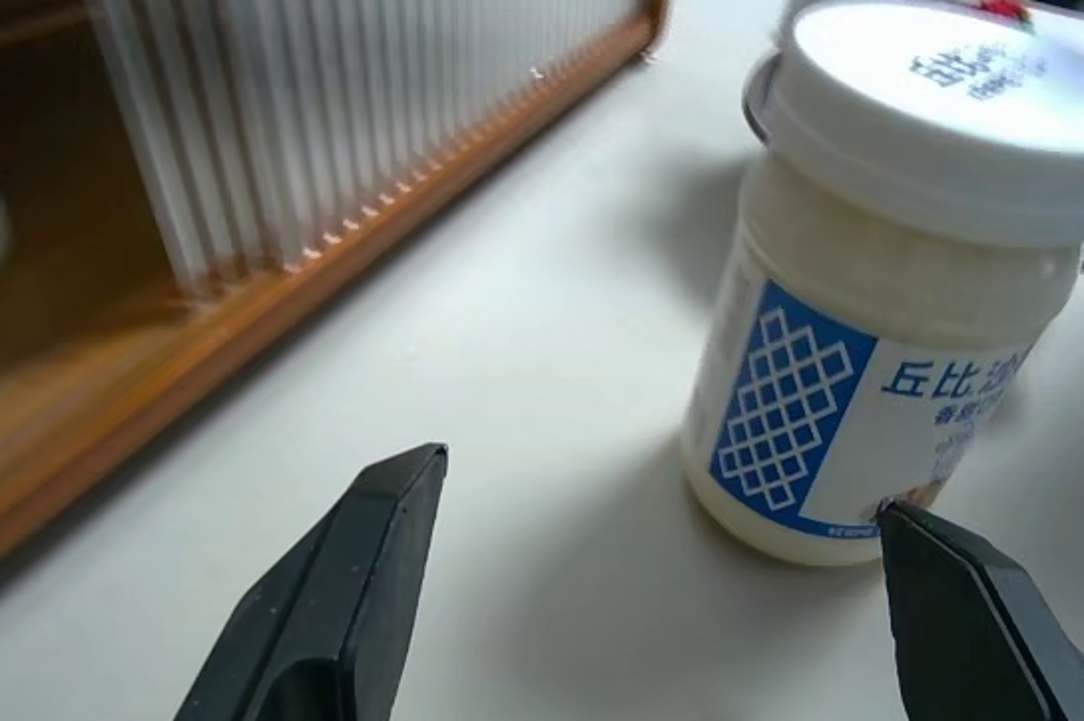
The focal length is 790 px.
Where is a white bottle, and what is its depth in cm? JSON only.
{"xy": [929, 188], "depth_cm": 11.0}
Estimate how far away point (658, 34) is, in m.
0.347
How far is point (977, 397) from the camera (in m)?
0.133
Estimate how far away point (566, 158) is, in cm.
28.2
